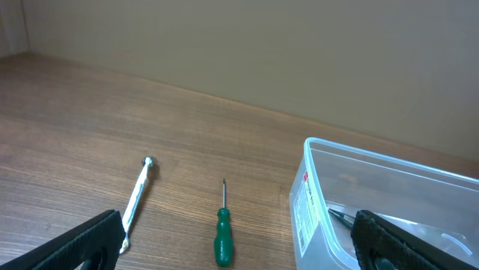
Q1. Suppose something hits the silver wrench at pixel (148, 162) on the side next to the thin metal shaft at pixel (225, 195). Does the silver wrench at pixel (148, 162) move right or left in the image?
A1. left

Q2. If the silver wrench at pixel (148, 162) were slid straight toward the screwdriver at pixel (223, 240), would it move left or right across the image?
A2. right

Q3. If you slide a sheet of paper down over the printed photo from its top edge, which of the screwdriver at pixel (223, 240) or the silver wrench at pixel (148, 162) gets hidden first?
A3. the silver wrench

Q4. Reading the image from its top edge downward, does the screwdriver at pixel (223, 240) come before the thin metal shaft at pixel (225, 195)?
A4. no

